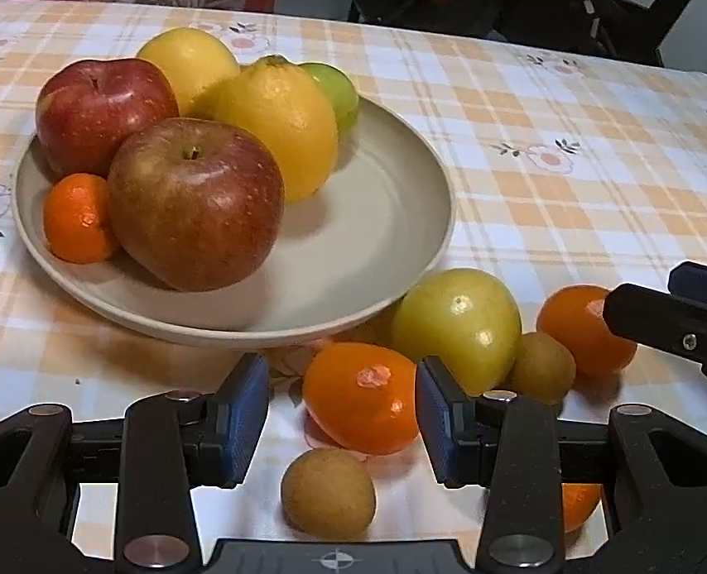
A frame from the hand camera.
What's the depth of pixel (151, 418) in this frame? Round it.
10 cm

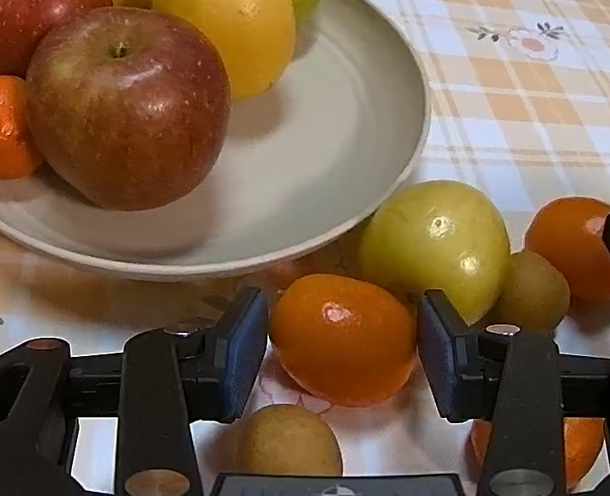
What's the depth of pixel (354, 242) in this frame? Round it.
21 cm

